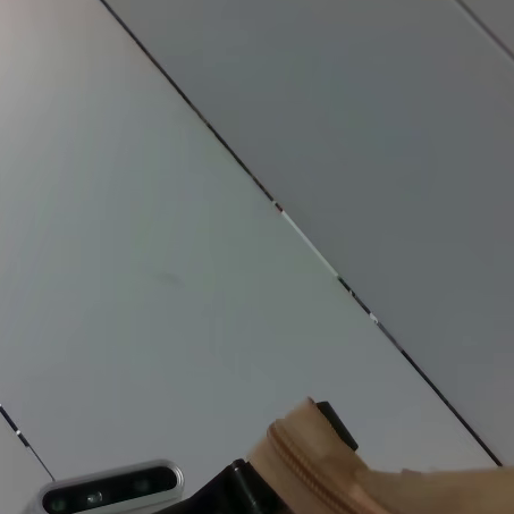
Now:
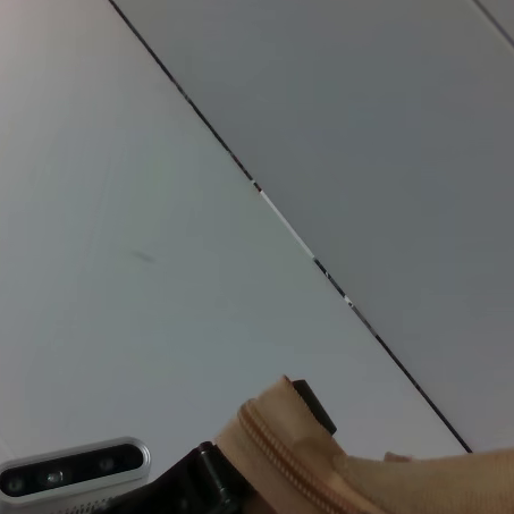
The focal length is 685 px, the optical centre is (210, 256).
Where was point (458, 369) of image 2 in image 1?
[482, 381]
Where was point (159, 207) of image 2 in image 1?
[183, 227]
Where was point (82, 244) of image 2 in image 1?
[109, 265]
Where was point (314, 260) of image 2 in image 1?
[338, 278]
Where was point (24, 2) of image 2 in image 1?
[50, 34]
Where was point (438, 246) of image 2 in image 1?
[458, 261]
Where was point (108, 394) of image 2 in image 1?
[137, 411]
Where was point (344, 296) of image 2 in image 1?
[369, 313]
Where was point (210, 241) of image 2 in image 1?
[233, 259]
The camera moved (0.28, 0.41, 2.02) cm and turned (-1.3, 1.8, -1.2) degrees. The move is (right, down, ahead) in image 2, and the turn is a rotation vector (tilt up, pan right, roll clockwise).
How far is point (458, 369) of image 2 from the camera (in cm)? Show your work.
Same point in image 1: (482, 381)
Lens distortion: small
Without the rotation = (482, 381) rotated by (1.3, -1.8, 1.2) degrees = (454, 369)
Disparity in x = 454 - 458 = -4 px, too small to triangulate
Depth ≈ 71.4 cm
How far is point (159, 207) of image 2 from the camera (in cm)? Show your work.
Same point in image 1: (183, 227)
Lens distortion: small
Without the rotation = (183, 227) rotated by (1.3, -1.8, 1.2) degrees = (162, 211)
Disparity in y = 211 - 207 = 4 px, too small to triangulate
Depth ≈ 80.2 cm
